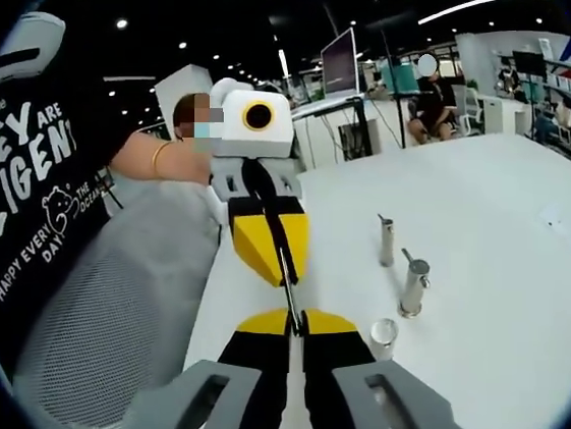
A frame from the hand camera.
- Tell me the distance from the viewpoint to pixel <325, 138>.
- The camera is 1993 mm from pixel <325, 138>.
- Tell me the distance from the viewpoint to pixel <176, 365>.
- The camera is 200 mm from pixel <176, 365>.
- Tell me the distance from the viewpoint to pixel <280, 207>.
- The camera is 156 mm from pixel <280, 207>.
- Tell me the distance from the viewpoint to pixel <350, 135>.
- The camera is 2049 mm from pixel <350, 135>.
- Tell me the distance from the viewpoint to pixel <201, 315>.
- The camera is 252 mm from pixel <201, 315>.
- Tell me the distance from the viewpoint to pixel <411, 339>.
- The camera is 153 mm from pixel <411, 339>.
